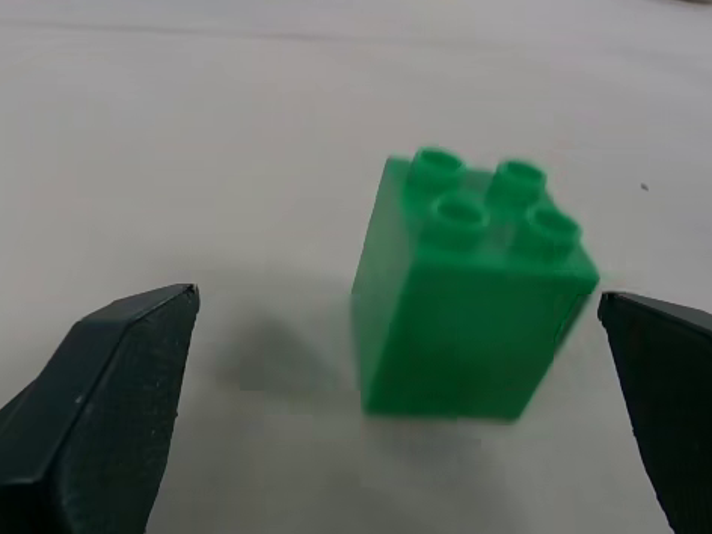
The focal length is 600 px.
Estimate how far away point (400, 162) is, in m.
0.112
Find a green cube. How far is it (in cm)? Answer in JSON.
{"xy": [471, 288], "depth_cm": 9.6}
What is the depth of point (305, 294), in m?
0.130
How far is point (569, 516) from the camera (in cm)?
9.8
